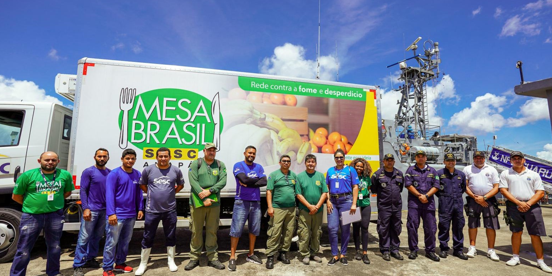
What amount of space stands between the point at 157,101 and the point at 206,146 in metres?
1.34

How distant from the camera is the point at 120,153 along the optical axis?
469 cm

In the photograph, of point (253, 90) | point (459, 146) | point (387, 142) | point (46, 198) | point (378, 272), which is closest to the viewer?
point (46, 198)

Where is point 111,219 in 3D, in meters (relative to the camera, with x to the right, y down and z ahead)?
(-2.28, 1.13, 3.80)

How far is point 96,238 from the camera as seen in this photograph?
4.23 meters

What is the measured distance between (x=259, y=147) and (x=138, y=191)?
214 centimetres

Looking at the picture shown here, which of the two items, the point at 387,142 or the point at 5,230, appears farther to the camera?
the point at 387,142

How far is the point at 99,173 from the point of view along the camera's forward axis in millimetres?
4124

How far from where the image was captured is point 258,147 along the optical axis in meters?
5.14

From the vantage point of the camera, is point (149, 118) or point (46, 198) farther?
point (149, 118)

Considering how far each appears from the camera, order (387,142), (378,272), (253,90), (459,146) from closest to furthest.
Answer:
(378,272) < (253,90) < (387,142) < (459,146)

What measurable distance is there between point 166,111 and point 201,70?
3.28 feet

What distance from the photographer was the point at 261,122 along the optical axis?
17.1 feet

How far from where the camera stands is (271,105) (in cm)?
532

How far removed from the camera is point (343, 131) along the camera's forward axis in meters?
5.67

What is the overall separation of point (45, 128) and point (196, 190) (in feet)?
9.99

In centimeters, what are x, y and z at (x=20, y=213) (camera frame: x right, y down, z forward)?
(-421, 124, 454)

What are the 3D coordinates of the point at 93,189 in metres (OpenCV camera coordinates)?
(-2.70, 0.76, 4.07)

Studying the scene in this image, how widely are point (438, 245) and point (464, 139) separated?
1162cm

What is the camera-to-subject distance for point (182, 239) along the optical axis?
6450 millimetres

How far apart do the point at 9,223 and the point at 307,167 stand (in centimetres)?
499

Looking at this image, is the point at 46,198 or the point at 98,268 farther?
the point at 98,268

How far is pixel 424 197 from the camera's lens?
15.8ft
